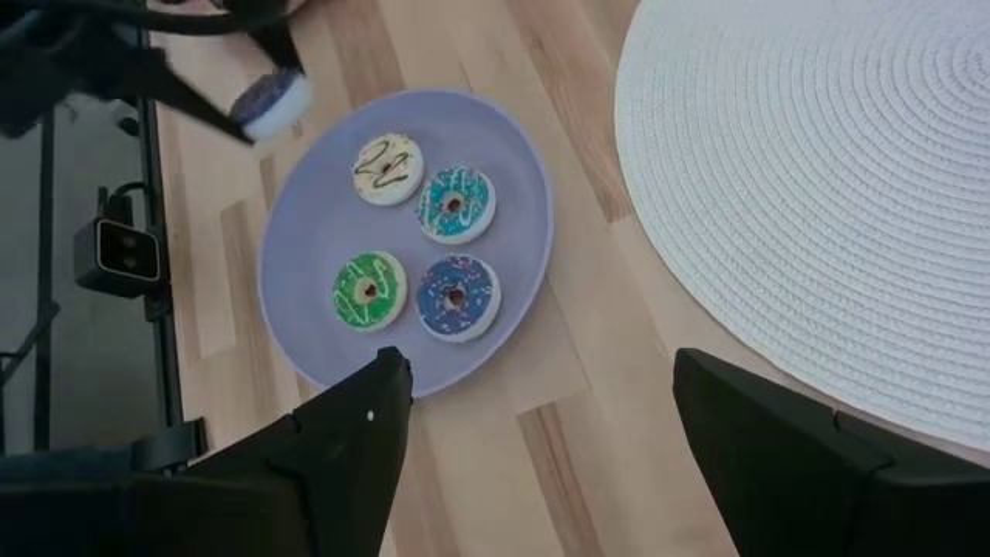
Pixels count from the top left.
Any idea how wide the blue-iced donut seen at x=458, y=294 is, in inches?
Answer:
About 1.9 inches.
Which one is closer up, the white woven plate seen at x=802, y=105 or the purple plate seen at x=328, y=226?
Answer:
the white woven plate
